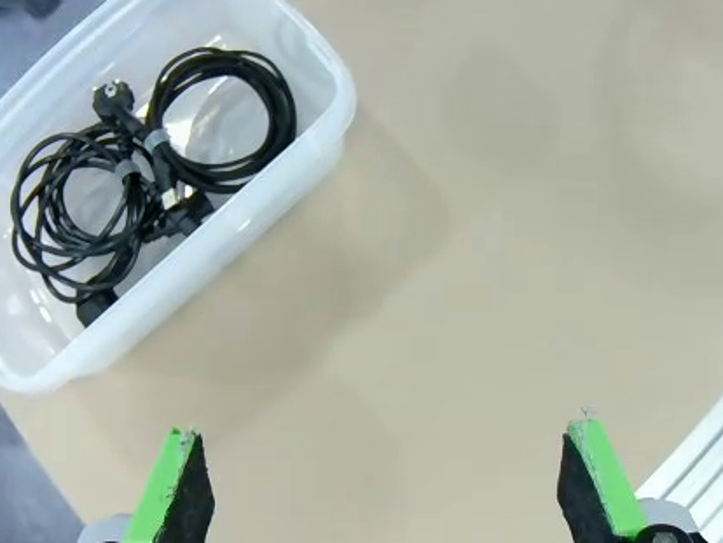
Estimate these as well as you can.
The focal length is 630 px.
Compute the norm of the vector from the point at (482, 35) to the point at (673, 404). Measure in meters. Tell me briefly.
0.350 m or so.
Estimate the camera's range to the point at (371, 219). Measure in meters. Tell me briefly.
0.503 m.
distance camera the point at (142, 337)
Measure in meters. Tell me briefly.
That's 0.502 m.
Straight-line distance, the point at (240, 350) to the point at (624, 152)? Measure in meters. Tell me briefly.
It comes to 0.354 m.
Tell me the distance between the camera and the point at (240, 350). Measure in meters. Tell me briefly.
It's about 0.495 m away.
Please determine how far apart the point at (371, 219) and the point at (142, 337) are. Measure in meters. Tell me briefly.
Approximately 0.213 m.
Looking at this photo, what's the depth of the point at (673, 404)? Measure in meters. Tell me briefly.
The depth is 0.448 m.
Estimate the distance from the camera to the point at (624, 152). Measure in meters. Tell me briefly.
Estimated at 0.490 m.
